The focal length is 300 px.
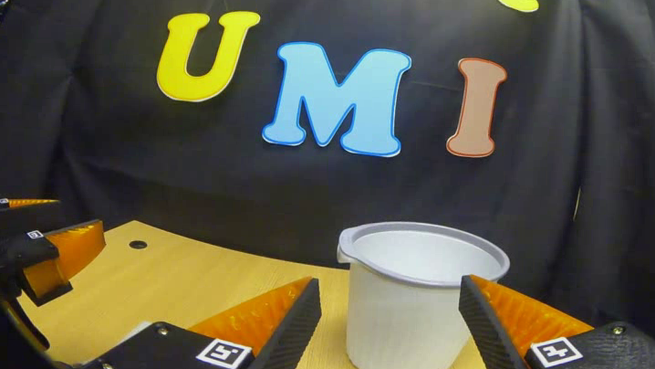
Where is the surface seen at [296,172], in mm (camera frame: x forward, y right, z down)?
(647, -68, -30)

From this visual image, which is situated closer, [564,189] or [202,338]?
[202,338]

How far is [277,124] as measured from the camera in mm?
622

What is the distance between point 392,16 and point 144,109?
2.264ft

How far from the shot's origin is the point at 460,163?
59.4 centimetres

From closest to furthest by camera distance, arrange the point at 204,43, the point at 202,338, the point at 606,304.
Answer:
the point at 202,338 < the point at 606,304 < the point at 204,43

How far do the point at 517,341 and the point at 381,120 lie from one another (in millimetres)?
567

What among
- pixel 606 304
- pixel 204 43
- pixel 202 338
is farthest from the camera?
pixel 204 43

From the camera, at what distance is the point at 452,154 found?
0.593 m

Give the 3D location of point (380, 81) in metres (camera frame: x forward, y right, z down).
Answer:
(0.574, 0.107, -0.245)

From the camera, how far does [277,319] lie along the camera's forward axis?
0.109 metres

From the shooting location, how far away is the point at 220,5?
57.9 cm

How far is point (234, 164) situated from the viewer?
26.13 inches

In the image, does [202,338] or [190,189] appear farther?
[190,189]

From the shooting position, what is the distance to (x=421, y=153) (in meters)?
0.602

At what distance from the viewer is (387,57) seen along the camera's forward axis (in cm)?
55.9

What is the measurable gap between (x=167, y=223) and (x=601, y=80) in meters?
1.196

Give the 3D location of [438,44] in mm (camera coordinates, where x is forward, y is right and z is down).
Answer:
(540, 233, -349)

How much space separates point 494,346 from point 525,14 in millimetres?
797

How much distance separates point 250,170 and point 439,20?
582mm

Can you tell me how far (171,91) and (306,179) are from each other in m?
0.437

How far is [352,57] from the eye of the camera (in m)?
0.572

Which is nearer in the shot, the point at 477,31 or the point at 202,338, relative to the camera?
the point at 202,338
